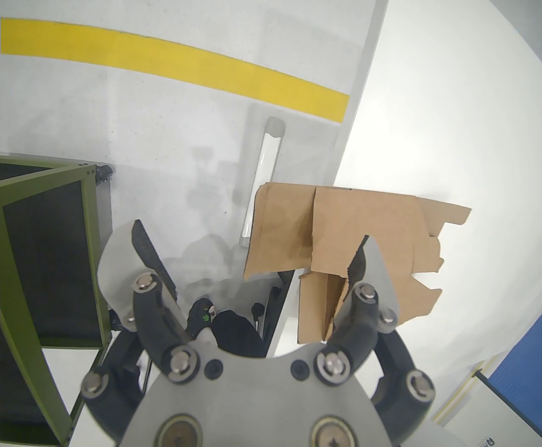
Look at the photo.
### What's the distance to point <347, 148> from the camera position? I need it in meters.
0.16 meters

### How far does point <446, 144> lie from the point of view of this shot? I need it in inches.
7 inches

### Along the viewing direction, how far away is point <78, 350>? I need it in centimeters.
84 centimeters

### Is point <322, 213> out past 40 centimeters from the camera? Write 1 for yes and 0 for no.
0

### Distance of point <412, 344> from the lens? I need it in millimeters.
320 millimeters

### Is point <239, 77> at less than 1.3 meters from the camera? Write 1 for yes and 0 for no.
1

